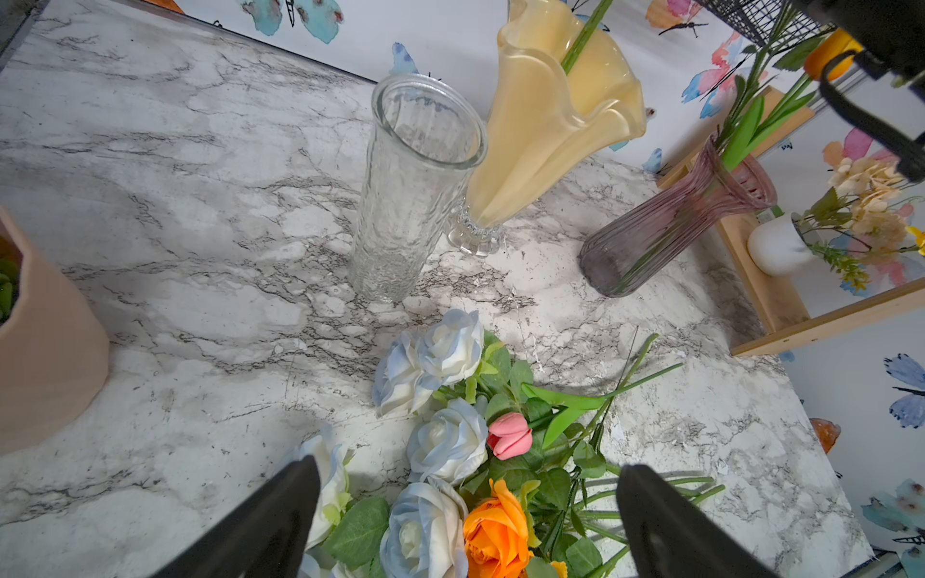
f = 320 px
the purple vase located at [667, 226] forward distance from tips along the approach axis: 31.1 cm
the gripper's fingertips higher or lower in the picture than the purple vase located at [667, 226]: lower
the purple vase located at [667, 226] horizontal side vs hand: right
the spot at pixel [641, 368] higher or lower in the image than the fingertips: higher
